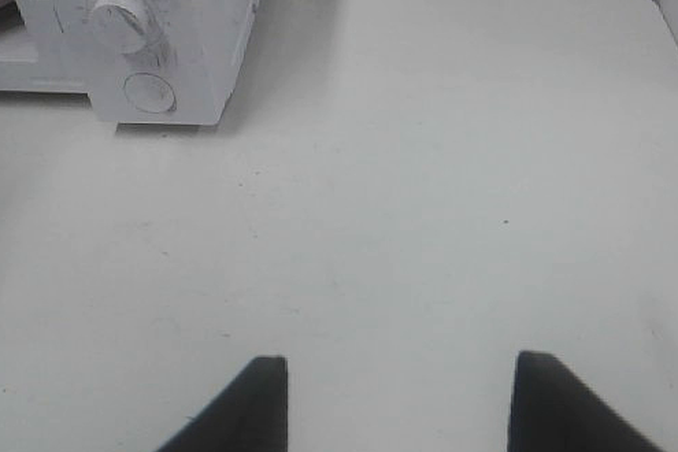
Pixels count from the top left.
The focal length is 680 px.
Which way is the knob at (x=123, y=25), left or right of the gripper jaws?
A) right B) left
B
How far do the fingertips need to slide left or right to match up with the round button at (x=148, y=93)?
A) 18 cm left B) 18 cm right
A
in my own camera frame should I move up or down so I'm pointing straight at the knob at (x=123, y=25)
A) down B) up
B
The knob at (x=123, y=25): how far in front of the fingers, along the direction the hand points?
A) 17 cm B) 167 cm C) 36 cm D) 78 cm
C
